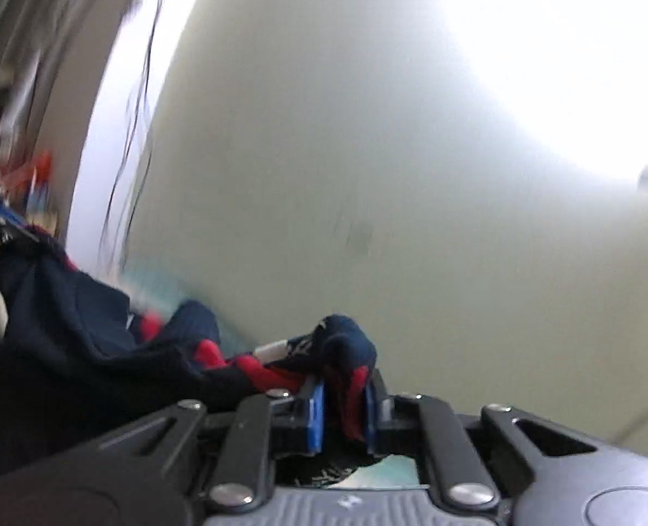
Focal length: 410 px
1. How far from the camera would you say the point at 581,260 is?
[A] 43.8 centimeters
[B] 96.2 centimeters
[A] 43.8 centimeters
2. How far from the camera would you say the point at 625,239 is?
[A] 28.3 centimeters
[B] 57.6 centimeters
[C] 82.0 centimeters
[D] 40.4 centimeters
[D] 40.4 centimeters
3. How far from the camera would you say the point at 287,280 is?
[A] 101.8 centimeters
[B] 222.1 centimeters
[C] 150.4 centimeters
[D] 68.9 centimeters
[D] 68.9 centimeters
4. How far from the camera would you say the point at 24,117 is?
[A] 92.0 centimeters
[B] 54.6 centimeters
[A] 92.0 centimeters
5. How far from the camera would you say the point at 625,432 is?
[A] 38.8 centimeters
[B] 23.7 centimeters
[A] 38.8 centimeters
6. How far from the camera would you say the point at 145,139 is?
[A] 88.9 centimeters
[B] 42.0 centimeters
[A] 88.9 centimeters
